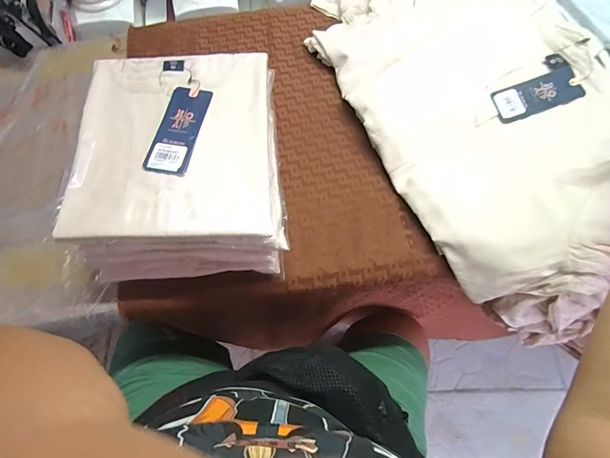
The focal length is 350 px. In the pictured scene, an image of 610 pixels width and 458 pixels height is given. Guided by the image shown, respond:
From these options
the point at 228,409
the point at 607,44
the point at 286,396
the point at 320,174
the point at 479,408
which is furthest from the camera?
the point at 479,408

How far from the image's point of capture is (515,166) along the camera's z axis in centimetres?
43.6

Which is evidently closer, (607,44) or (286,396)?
(286,396)

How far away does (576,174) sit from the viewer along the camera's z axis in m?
0.418

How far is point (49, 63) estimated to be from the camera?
52.9 centimetres

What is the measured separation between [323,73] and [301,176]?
19.5 cm

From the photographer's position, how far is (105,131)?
350 mm

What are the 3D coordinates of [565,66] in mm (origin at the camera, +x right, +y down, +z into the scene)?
(349, -221, 514)

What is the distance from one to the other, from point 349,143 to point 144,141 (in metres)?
0.279

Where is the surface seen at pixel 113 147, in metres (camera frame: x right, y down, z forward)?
(-0.200, -0.085, 0.340)

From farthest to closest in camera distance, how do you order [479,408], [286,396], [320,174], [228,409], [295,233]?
[479,408]
[320,174]
[295,233]
[286,396]
[228,409]

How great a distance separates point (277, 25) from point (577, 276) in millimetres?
554

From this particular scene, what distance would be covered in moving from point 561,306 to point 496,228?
4.33 inches

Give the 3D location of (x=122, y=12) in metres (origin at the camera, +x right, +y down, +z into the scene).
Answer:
(-0.359, -0.425, 0.642)

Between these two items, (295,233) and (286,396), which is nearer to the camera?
(286,396)

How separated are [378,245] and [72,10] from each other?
0.698 metres

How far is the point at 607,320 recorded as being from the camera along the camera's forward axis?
1.000 ft

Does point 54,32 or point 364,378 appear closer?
point 364,378

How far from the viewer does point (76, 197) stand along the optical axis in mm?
312

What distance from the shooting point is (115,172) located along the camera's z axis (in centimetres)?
32.9

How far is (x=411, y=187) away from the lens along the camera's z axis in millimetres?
447

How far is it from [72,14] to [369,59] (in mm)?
556

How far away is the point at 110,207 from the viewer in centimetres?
31.2
